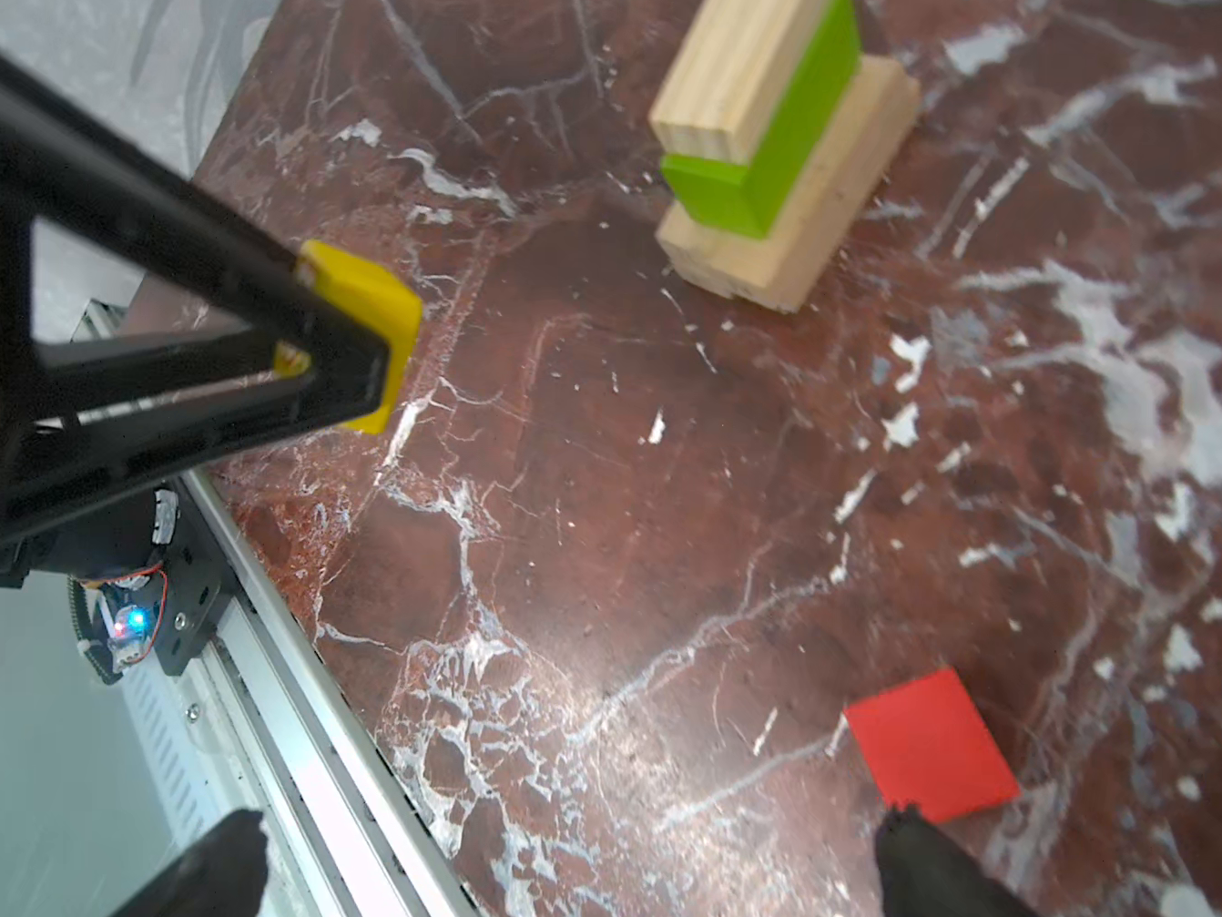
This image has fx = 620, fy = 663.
Input: The red cube width? Round it. Use a full sentence.
Output: For the red cube, the width is 3 cm.
Input: Find the distance between the red cube and the camera. Round it. Use a full sentence.
Output: The range from the camera to the red cube is 16 cm.
